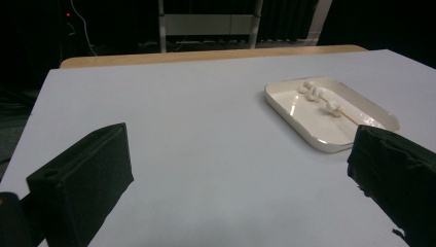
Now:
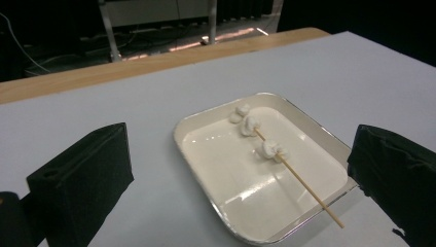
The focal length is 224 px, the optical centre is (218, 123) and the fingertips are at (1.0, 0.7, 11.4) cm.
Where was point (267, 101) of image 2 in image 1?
[325, 83]
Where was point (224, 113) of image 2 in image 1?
[295, 86]
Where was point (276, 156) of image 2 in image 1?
[336, 111]
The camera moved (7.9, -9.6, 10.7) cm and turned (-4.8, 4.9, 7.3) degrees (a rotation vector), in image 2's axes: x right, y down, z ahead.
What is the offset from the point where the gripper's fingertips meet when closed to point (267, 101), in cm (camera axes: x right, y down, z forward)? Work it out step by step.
Match in image 1: (325, 83)
Lens distortion: small
With the camera's turn undone = (325, 83) rotated by (4.8, -4.9, -7.3) degrees = (297, 53)
Disparity in y = 53 − 101 = -48 px
Pixels from centre = 53 − 123 = -70 px
Depth = (focal length × move down − pixels from centre × move ahead) ÷ disparity = (224 × (-9.6) − (-70) × 10.7) ÷ (-48) = (-2150.4 − (-749)) ÷ (-48) = -1401.4 ÷ (-48) = 29.2 cm
Right of the camera = (x − centre x) × depth ÷ focal length = (267 − 218) × 29.2 ÷ 224 = 6.4 cm
Down from the camera = (y − centre y) × depth ÷ focal length = (101 − 123) × 29.2 ÷ 224 = -2.9 cm
Offset = (right, down, depth) − fingertips = (6.4, -2.9, 29.2) − (1.0, 0.7, 11.4) = (5.4, -3.6, 17.8) cm
Would closing now pinch that exact spot? no
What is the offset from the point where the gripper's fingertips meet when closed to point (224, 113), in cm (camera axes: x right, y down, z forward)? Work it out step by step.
Match in image 1: (295, 86)
Lens distortion: small
With the camera's turn undone = (295, 86) rotated by (4.8, -4.9, -7.3) degrees = (269, 59)
Disparity in y = 59 − 113 = -54 px
Pixels from centre = 59 − 123 = -64 px
Depth = (focal length × move down − pixels from centre × move ahead) ÷ disparity = (224 × (-9.6) − (-64) × 10.7) ÷ (-54) = (-2150.4 − (-684.8)) ÷ (-54) = -1465.6 ÷ (-54) = 27.1 cm
Right of the camera = (x − centre x) × depth ÷ focal length = (224 − 218) × 27.1 ÷ 224 = 0.7 cm
Down from the camera = (y − centre y) × depth ÷ focal length = (113 − 123) × 27.1 ÷ 224 = -1.2 cm
Offset = (right, down, depth) − fingertips = (0.7, -1.2, 27.1) − (1.0, 0.7, 11.4) = (-0.3, -1.9, 15.7) cm
Would closing now pinch that exact spot? no
